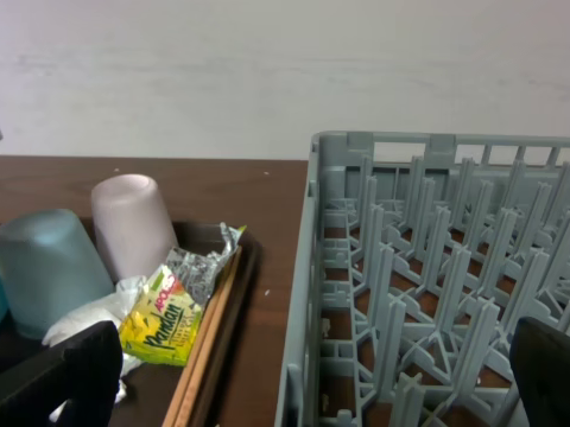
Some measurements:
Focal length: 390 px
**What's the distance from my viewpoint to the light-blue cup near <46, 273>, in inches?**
Around 11.6 inches

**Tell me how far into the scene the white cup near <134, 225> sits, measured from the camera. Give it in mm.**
Around 345 millimetres

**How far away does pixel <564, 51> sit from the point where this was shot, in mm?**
Around 499 millimetres

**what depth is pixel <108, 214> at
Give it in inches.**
Around 13.3 inches

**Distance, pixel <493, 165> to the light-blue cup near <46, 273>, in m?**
Around 0.432 metres

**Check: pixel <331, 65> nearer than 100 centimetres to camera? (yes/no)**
Yes

